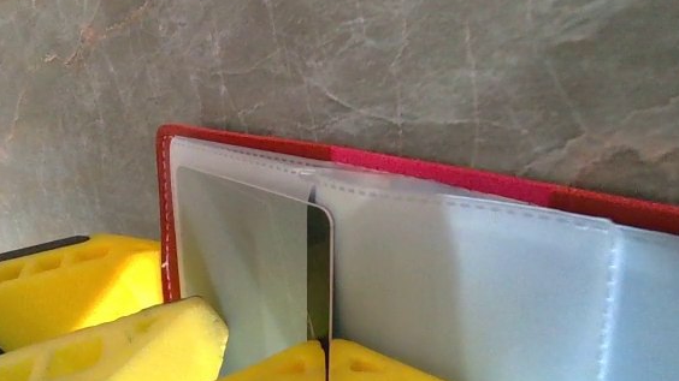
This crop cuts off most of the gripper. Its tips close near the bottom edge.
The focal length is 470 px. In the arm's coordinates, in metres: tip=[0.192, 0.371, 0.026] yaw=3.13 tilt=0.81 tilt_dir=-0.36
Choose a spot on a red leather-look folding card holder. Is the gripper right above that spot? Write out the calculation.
Red leather-look folding card holder: pixel (421, 176)
Going straight down, the gripper lands at: (362, 347)
Offset right in the picture ≈ 0.015 m
Offset up in the picture ≈ 0.039 m
Picture right, in the arm's axes = (cos(yaw), sin(yaw)) = (cos(3.13), sin(3.13)) = (-1.000, 0.012)
Picture up, in the arm's axes = (-sin(yaw), cos(yaw)) = (-0.012, -1.000)
Move = offset right * picture right + offset up * picture up = 0.015 * (-1.000, 0.012) + 0.039 * (-0.012, -1.000) = (-0.015, -0.039) m
Goal = tip + move = (0.192, 0.371) + (-0.015, -0.039) = (0.177, 0.332) m
Length of the move = sqrt((-0.015)^2 + (-0.039)^2) = 0.042 m
Lined up (within 0.02 m)? 0.042 >= 0.02, so no
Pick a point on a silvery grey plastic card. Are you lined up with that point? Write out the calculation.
Silvery grey plastic card: pixel (246, 266)
Going straight down, the gripper lands at: (362, 347)
Offset right in the picture ≈ -0.023 m
Offset up in the picture ≈ 0.016 m
Picture right, in the arm's axes = (cos(yaw), sin(yaw)) = (cos(3.13), sin(3.13)) = (-1.000, 0.012)
Picture up, in the arm's axes = (-sin(yaw), cos(yaw)) = (-0.012, -1.000)
Move = offset right * picture right + offset up * picture up = -0.023 * (-1.000, 0.012) + 0.016 * (-0.012, -1.000) = (0.023, -0.016) m
Goal = tip + move = (0.192, 0.371) + (0.023, -0.016) = (0.215, 0.355) m
Length of the move = sqrt(0.023^2 + (-0.016)^2) = 0.028 m
Lined up (within 0.02 m)? 0.028 >= 0.02, so no
